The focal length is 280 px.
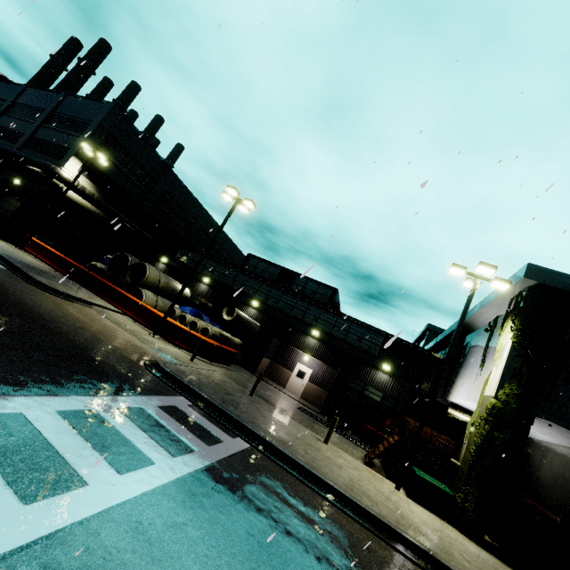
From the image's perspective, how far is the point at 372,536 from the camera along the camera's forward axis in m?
6.90

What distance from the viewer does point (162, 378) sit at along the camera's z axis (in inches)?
396

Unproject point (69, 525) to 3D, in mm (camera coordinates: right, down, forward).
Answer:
(-2448, 2742, 3244)

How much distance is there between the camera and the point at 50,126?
92.0ft

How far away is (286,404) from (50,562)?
15825mm

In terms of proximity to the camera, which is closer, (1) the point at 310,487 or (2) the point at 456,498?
(1) the point at 310,487

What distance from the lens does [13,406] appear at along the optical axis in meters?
4.69

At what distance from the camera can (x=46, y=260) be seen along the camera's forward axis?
21812 mm

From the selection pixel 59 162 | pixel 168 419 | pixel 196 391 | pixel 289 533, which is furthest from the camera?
pixel 59 162

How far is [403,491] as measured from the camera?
37.9 ft

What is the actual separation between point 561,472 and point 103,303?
25.3 m

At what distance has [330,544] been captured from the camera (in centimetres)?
563

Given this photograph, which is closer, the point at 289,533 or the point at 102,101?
the point at 289,533

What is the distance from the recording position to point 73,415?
17.4 feet

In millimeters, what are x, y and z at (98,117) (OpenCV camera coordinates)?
(-16858, -15168, 25750)

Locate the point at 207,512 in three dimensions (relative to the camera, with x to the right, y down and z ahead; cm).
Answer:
(-127, 371, 465)

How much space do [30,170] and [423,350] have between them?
121 feet

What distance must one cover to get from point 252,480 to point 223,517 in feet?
6.06

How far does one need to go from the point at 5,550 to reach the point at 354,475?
987 centimetres

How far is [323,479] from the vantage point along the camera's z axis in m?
8.02

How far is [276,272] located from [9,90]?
37.8 metres

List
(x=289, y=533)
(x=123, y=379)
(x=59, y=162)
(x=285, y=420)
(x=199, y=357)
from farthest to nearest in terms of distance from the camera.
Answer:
1. (x=59, y=162)
2. (x=199, y=357)
3. (x=285, y=420)
4. (x=123, y=379)
5. (x=289, y=533)

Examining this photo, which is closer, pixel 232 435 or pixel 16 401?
pixel 16 401
